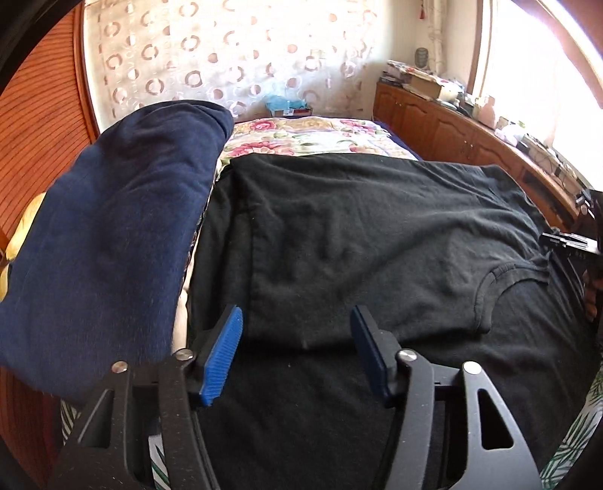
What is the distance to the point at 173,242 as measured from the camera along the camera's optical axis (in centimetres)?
10.9

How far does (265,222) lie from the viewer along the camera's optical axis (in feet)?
0.61

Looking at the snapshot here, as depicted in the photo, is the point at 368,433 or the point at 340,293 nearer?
the point at 368,433

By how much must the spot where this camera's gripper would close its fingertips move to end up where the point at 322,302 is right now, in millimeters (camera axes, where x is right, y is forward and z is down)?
(17, 10, -5)

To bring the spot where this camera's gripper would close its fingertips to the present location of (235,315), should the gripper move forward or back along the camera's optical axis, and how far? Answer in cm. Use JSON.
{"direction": "back", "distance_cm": 2.6}

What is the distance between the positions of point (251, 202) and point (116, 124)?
0.18 metres

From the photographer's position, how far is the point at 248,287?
5.88 inches

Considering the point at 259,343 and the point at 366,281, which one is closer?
the point at 259,343

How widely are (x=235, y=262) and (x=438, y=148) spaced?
1.65 metres

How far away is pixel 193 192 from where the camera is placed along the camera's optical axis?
0.438 ft

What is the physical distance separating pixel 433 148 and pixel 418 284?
1601 mm

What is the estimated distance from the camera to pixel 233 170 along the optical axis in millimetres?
228

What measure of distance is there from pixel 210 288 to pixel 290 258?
0.06m

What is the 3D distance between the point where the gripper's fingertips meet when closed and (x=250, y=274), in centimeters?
4.4

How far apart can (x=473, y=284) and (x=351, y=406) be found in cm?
14.7

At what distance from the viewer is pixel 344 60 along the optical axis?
134.8 centimetres

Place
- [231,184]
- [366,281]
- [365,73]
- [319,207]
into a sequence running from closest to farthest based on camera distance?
1. [366,281]
2. [319,207]
3. [231,184]
4. [365,73]

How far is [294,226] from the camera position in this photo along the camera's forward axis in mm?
182

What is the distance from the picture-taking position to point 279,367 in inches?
4.75

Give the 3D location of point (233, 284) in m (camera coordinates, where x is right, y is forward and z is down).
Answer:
(-0.041, 0.150, 0.020)

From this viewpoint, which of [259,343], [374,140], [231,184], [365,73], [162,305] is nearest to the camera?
[162,305]

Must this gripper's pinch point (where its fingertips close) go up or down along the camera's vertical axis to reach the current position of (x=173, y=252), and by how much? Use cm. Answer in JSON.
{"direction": "up", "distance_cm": 3.5}

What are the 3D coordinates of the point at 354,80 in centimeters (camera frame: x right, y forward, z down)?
(48.9, 149.7, -144.4)

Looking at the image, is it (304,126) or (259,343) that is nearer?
(259,343)

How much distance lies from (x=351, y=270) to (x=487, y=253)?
16.3 cm

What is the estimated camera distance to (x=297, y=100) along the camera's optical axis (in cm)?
153.6

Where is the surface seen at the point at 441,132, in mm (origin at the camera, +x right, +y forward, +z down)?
(974, 1169, -805)
